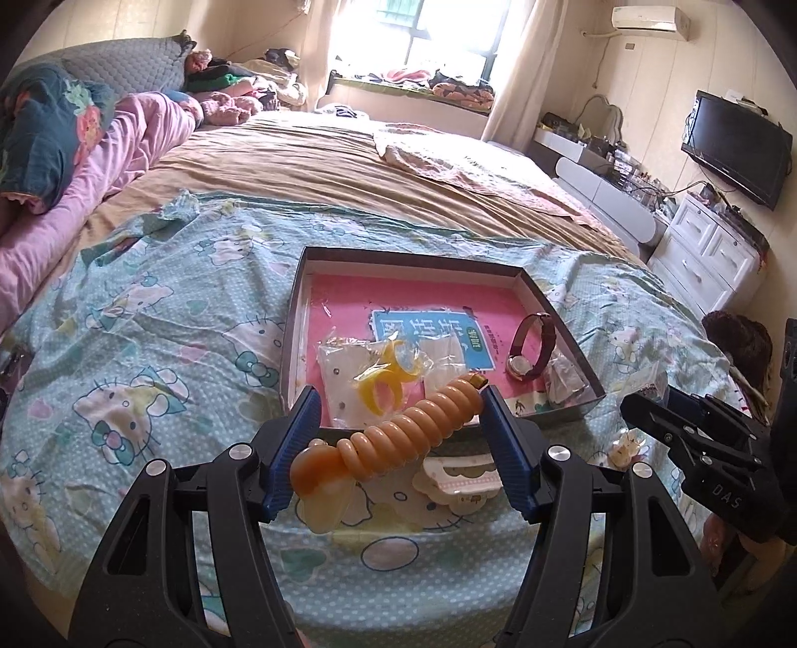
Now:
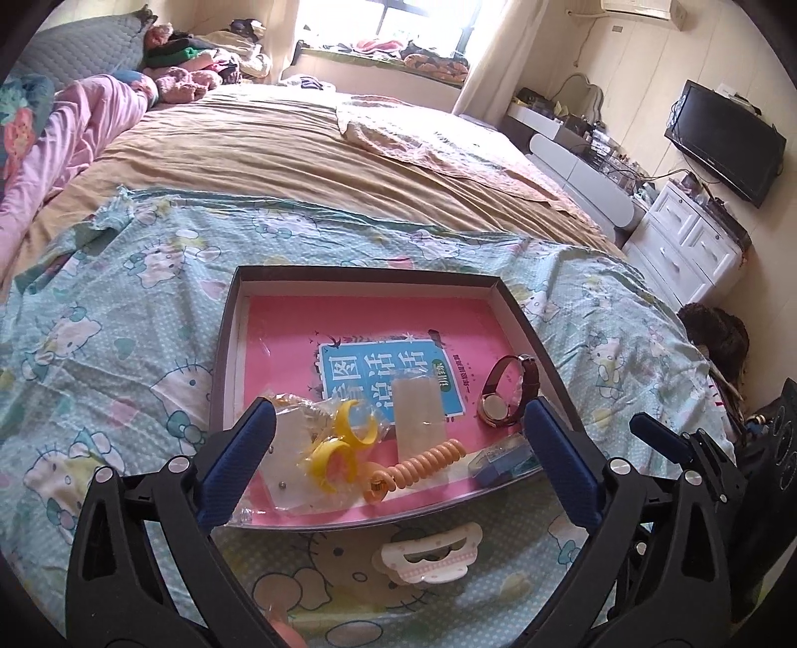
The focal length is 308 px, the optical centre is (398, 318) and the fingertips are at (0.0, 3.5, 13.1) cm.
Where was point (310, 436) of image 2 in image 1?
[365, 365]
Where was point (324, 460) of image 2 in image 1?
[376, 384]
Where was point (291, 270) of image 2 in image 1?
[350, 253]
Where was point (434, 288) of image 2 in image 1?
[467, 274]
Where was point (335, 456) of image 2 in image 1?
[385, 382]
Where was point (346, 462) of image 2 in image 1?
[394, 390]
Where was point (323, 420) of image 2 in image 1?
[377, 353]
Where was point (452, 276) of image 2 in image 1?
[483, 265]
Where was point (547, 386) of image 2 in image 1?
[569, 356]
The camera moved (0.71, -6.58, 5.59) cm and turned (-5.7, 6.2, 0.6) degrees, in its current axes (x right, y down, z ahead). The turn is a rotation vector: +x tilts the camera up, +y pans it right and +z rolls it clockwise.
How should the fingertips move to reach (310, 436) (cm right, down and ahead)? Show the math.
In image 1: (365, 365)
Lens distortion: too large to triangulate
Estimated depth ≈ 18.7 cm
Right of the camera ≈ -5.8 cm
Down from the camera ≈ 7.8 cm
From the fingertips = (right, down, depth) - fingertips = (-5.8, 7.8, 18.7) - (0.0, 3.5, 13.1) = (-5.8, 4.3, 5.6) cm
Between the fingers? no
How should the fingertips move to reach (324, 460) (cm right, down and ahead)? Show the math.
In image 1: (376, 384)
Lens distortion: too large to triangulate
Estimated depth ≈ 17.4 cm
Right of the camera ≈ -4.6 cm
Down from the camera ≈ 8.9 cm
From the fingertips = (right, down, depth) - fingertips = (-4.6, 8.9, 17.4) - (0.0, 3.5, 13.1) = (-4.6, 5.4, 4.3) cm
Between the fingers? no
